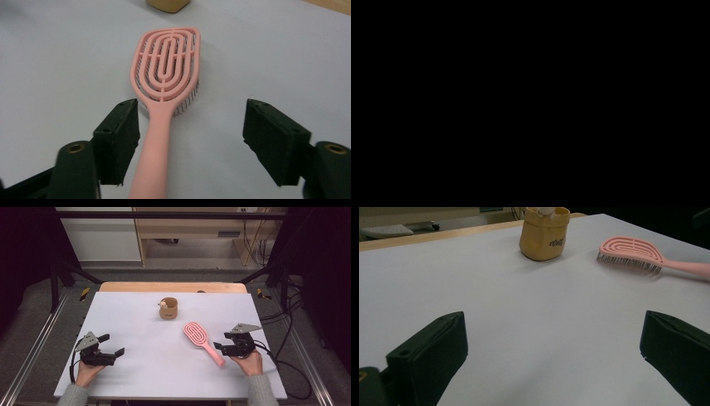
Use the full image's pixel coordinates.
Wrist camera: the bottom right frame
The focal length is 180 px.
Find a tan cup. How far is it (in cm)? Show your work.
Location: (543, 233)
Edge pixels: (522, 229), (566, 237)
Size in the image = √((566 - 522)² + (237 - 229)²) = 45 px
Physical size ≈ 7.6 cm
Distance from the camera = focal length · physical size / size in the image = 180 · 7.6 / 45 = 30.4 cm
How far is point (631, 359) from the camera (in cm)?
18.4
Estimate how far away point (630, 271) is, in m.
0.333
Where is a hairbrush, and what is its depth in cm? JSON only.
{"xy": [632, 253], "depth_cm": 31.8}
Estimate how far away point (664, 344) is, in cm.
7.6
